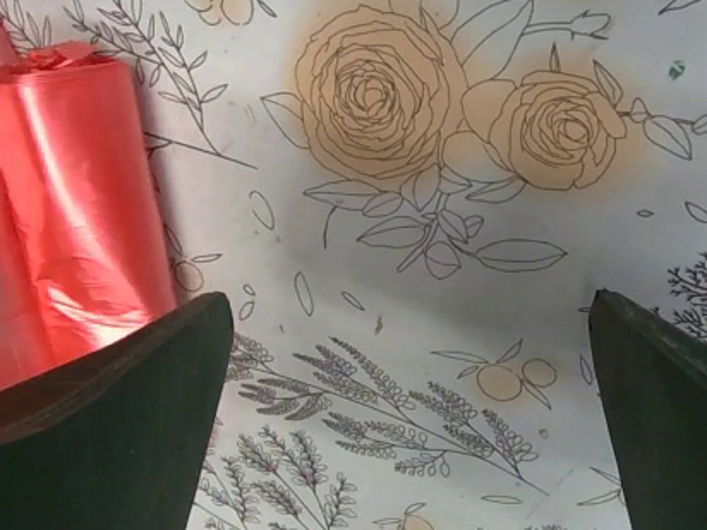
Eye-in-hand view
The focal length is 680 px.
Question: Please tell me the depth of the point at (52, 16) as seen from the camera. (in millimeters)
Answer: About 172 millimeters from the camera.

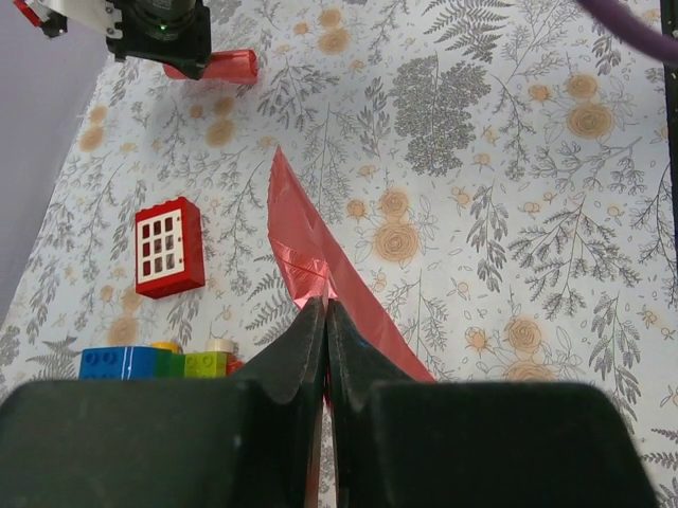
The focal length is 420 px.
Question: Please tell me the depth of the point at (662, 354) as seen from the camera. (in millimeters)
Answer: About 324 millimeters from the camera.

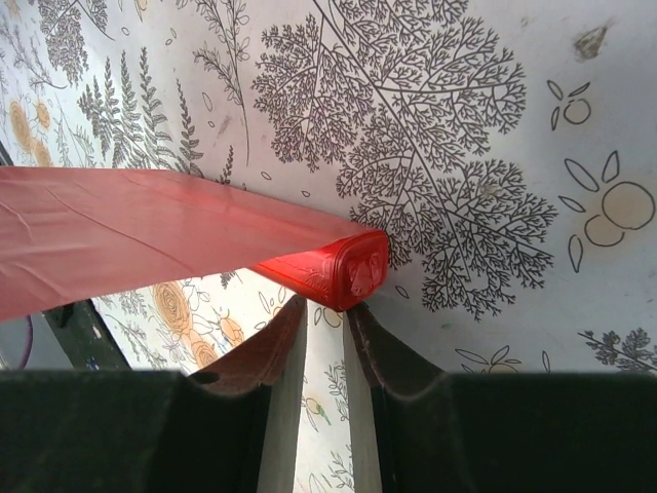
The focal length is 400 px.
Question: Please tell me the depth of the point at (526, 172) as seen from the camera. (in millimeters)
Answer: About 103 millimeters from the camera.

